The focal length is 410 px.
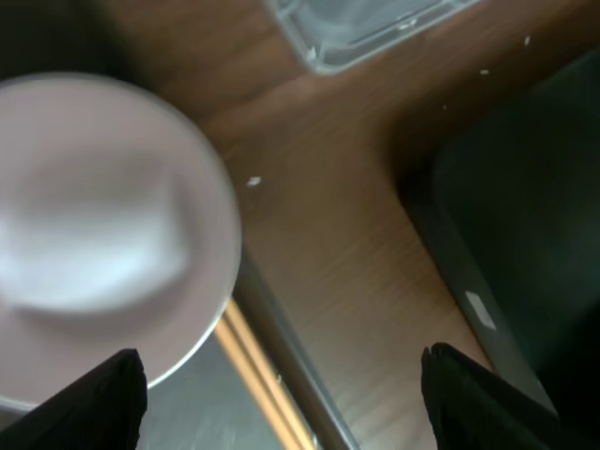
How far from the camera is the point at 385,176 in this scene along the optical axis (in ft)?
0.794

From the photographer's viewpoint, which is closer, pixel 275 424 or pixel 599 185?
pixel 275 424

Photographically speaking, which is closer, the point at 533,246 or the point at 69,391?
the point at 69,391

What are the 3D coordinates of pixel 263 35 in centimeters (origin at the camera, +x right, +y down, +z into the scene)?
(-2.1, -10.5, 22.4)

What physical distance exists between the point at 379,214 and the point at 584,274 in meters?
0.156

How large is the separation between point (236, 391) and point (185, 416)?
27 millimetres

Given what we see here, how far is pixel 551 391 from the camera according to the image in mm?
261

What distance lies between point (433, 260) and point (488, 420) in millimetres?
192

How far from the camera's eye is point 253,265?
0.698 ft

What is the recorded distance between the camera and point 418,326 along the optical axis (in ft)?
0.793

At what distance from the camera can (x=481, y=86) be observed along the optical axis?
269 mm

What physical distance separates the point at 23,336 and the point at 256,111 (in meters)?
0.152

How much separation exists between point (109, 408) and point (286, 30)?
0.209 meters

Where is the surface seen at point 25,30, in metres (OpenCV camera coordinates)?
(-0.130, -0.092, 0.184)

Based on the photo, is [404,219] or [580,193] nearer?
[404,219]

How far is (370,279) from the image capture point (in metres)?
0.234

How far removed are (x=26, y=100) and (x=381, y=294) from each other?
0.193m

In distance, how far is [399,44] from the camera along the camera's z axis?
0.251 metres

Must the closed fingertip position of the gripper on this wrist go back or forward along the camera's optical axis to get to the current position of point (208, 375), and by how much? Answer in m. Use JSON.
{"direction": "forward", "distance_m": 0.105}

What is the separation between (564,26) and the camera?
29.6cm

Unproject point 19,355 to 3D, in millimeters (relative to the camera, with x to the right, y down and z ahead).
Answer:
(-108, 50, 149)

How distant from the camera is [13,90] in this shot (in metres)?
0.138

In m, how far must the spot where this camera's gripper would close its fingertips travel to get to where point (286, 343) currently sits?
0.122

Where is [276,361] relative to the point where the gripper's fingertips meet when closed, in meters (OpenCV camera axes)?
(-0.006, 0.037, 0.116)

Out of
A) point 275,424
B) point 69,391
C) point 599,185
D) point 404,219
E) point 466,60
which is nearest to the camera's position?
point 69,391

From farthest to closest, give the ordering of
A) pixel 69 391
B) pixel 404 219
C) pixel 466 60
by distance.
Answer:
pixel 466 60
pixel 404 219
pixel 69 391

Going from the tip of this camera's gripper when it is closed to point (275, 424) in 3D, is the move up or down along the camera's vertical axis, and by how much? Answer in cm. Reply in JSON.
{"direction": "down", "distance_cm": 6.9}
